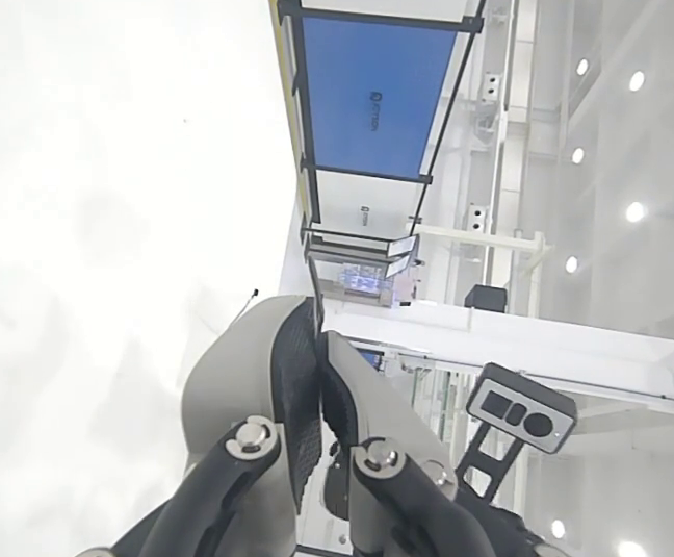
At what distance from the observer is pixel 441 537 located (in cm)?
7.2

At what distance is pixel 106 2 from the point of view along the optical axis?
9.40 inches

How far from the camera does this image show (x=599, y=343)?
391.9 cm

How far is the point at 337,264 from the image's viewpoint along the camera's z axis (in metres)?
4.394

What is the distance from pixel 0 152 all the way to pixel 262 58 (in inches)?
14.55

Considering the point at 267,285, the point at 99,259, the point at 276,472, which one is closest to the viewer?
the point at 276,472

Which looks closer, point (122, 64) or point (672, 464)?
point (122, 64)

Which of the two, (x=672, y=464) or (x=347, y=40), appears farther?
(x=672, y=464)

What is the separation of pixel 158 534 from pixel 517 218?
5667 mm

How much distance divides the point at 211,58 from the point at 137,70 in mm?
115

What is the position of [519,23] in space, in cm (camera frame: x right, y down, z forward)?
(199.1, -276.4, 561.1)

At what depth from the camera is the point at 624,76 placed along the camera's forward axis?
481.2 centimetres

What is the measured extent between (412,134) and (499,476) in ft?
9.714

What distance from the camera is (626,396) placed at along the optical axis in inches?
151.57

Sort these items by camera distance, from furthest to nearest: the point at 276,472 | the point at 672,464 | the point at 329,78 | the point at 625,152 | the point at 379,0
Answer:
1. the point at 625,152
2. the point at 672,464
3. the point at 329,78
4. the point at 379,0
5. the point at 276,472

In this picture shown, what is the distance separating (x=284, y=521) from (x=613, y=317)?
4.988 meters

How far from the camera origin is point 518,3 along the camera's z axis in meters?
5.596

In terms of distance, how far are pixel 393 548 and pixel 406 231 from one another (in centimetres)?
398.4

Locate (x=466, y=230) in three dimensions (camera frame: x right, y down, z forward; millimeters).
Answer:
(1378, -486, 5168)

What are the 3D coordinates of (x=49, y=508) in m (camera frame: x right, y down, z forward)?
(-0.150, 0.119, 0.224)

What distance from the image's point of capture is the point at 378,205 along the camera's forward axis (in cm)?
376.7

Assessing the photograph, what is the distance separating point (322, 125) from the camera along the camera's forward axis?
3.177 meters

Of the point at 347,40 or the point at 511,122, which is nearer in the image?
the point at 347,40
